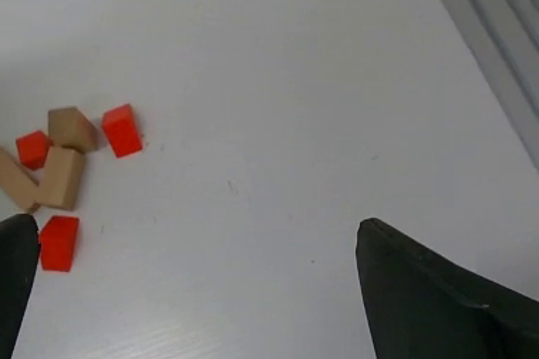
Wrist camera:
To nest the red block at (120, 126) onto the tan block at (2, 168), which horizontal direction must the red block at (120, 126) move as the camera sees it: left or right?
Left
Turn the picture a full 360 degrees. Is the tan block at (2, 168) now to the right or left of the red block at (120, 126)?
Left
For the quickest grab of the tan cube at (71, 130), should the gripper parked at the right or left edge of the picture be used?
Left
